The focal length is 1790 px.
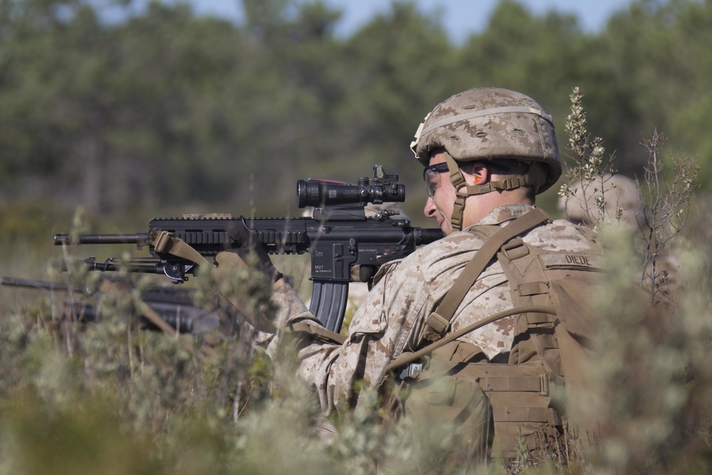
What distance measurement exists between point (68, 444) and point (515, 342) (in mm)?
2590

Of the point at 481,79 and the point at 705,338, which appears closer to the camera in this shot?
the point at 705,338

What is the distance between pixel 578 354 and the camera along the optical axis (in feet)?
22.2

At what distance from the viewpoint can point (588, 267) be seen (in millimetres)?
7461

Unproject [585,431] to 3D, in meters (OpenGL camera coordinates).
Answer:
(0.84, -0.71, -6.53)

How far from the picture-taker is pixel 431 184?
8578mm

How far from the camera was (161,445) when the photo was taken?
5.95 meters

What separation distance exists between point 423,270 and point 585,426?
1212 millimetres

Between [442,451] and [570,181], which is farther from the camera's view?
[570,181]

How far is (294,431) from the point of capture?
521cm

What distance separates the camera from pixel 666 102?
6406cm

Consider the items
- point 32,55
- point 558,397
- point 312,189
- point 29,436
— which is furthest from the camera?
point 32,55

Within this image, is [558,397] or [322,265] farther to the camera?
[322,265]

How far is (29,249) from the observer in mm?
29734

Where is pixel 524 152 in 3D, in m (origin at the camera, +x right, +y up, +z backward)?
(0.76, 0.38, -8.05)

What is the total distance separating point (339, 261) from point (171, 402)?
391cm

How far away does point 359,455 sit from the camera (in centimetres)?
554

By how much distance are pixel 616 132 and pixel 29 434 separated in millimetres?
66484

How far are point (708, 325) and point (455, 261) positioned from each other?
230cm

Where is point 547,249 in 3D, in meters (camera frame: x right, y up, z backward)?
(0.80, -0.05, -7.49)

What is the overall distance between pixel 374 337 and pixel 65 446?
2651mm

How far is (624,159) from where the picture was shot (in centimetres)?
7200

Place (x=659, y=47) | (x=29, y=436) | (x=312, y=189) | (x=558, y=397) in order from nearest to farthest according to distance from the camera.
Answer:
(x=29, y=436) → (x=558, y=397) → (x=312, y=189) → (x=659, y=47)
